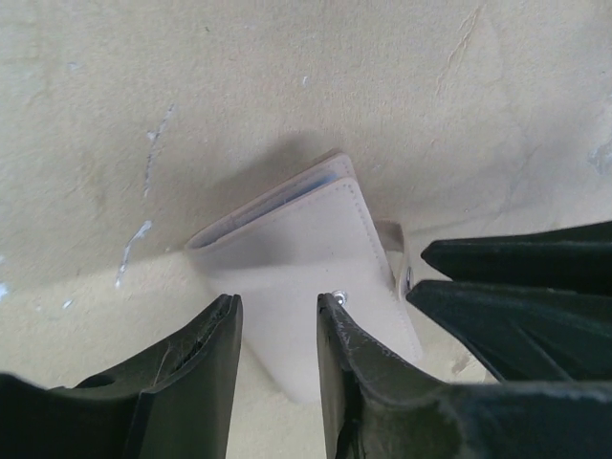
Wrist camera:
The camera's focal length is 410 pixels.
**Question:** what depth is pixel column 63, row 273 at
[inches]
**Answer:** 6.0

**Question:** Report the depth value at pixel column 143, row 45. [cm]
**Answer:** 13.7

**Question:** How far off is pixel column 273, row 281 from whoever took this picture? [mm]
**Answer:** 171

